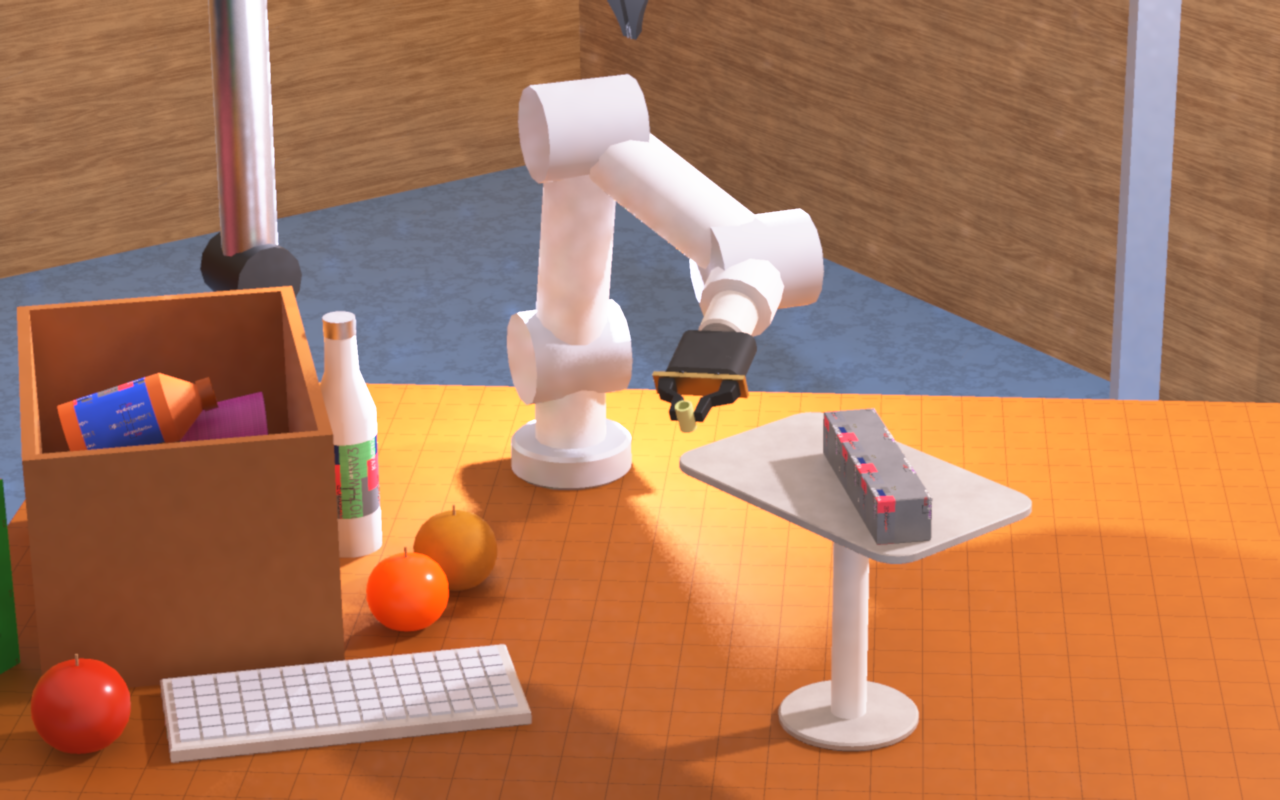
Between the point at (450, 574) and the box at (877, 476), the one closer to the camera is the box at (877, 476).
Seen from the camera, the point at (1131, 486) lies at a depth of 3.04 m.
By my estimate, the cap at (685, 416) is 2.75 m from the camera.
Measured from the camera, the bottle at (136, 413) is 2.82 m away.
Along the camera's viewing axis, the point at (331, 347) is 2.84 m out.
The depth of the point at (1036, 793) is 2.47 m.
